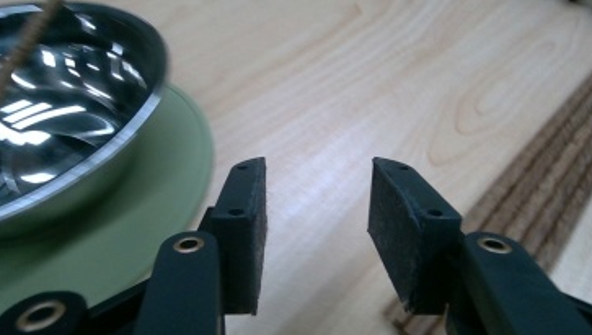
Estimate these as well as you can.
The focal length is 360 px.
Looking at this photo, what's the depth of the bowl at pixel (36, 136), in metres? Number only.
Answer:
0.160
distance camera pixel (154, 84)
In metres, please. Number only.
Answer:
0.133
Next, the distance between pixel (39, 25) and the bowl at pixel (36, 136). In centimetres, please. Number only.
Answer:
5.7
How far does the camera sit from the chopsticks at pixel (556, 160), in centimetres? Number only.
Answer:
17.8
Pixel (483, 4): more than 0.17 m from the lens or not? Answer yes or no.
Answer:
yes
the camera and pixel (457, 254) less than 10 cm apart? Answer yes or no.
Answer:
yes
